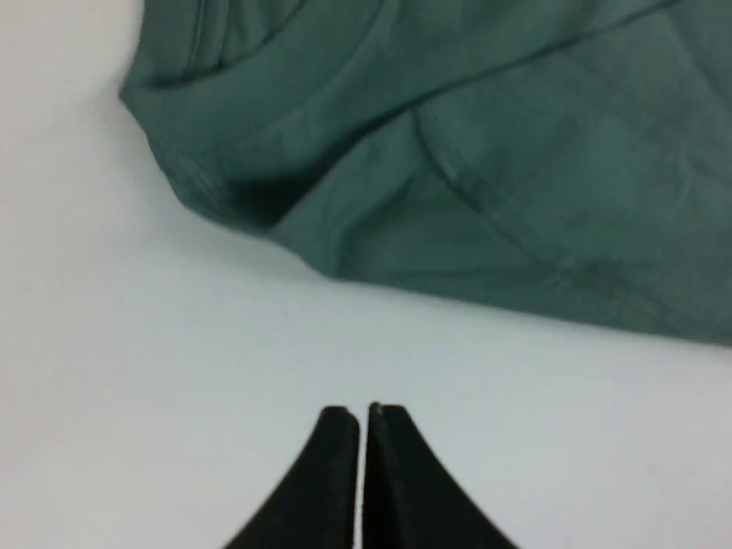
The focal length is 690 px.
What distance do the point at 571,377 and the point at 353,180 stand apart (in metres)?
0.11

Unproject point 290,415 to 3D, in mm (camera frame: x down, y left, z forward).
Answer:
(56, 30, 272)

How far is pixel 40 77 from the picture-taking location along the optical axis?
0.25 m

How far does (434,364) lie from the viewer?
0.868 feet

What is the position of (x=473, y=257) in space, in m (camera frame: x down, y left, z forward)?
(-0.006, -0.039, 0.251)

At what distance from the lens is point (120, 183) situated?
0.836 feet

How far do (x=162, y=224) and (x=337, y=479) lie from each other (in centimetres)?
18.9

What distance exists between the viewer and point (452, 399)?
268mm

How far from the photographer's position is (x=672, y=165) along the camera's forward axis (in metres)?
0.24

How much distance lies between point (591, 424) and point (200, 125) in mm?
184

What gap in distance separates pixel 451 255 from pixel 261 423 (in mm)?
101

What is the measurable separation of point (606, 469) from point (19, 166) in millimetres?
252

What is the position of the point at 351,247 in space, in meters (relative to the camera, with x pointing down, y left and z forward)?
(-0.010, 0.005, 0.249)

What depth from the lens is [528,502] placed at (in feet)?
0.90

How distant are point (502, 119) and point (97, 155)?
0.481 ft

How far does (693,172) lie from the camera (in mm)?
244

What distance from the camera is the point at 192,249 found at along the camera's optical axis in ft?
0.85

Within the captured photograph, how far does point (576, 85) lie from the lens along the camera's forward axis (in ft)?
0.78
